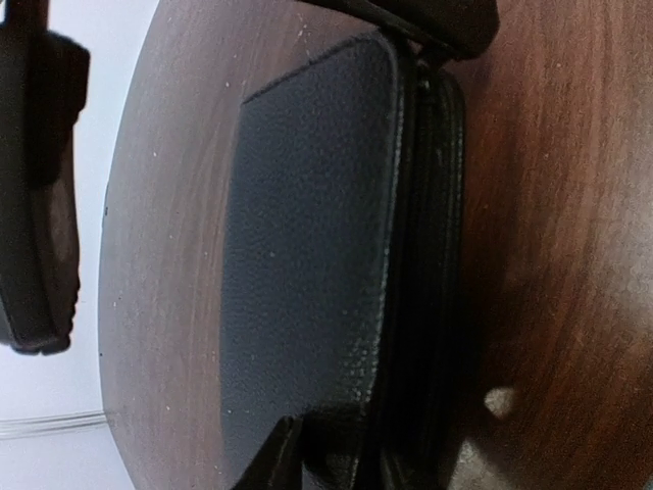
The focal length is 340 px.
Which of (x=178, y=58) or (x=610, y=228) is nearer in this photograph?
(x=610, y=228)

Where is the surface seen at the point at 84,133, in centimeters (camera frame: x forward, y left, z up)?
(47.3, 44.6, 21.7)

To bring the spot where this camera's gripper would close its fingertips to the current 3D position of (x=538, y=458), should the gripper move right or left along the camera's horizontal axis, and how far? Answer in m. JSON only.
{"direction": "right", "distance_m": 0.061}

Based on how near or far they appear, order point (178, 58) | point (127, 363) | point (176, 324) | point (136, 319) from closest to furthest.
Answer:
point (176, 324)
point (178, 58)
point (136, 319)
point (127, 363)

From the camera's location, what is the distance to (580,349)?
76mm

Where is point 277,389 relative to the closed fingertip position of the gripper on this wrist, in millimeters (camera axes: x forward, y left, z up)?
(11, 20, 10)

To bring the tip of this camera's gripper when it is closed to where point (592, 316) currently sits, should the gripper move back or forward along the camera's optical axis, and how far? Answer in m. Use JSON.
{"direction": "back", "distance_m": 0.019}

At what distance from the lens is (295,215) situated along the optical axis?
98 mm

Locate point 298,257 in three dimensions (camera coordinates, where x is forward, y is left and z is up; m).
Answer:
(0.096, 0.010, -0.001)

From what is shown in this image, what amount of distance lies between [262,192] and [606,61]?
119 mm

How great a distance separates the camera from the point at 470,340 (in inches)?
3.89

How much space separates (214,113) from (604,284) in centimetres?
24.1

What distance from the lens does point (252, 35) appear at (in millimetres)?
194

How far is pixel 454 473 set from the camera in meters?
0.10

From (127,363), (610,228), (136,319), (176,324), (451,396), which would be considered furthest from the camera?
(127,363)

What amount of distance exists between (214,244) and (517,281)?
0.17 m

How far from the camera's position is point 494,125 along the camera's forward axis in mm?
95

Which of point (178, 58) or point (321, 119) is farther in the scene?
point (178, 58)

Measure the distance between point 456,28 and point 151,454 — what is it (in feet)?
1.58

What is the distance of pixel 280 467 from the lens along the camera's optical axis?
66mm

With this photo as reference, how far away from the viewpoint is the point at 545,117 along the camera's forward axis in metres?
0.08

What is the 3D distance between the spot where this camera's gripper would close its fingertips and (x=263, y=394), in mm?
32

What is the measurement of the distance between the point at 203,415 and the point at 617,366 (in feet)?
0.81

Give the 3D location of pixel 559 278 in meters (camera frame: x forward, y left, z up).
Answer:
(0.081, -0.062, -0.006)

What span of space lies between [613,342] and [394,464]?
0.07 meters

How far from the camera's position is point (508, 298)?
3.61 inches

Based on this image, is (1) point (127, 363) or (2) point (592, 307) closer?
(2) point (592, 307)
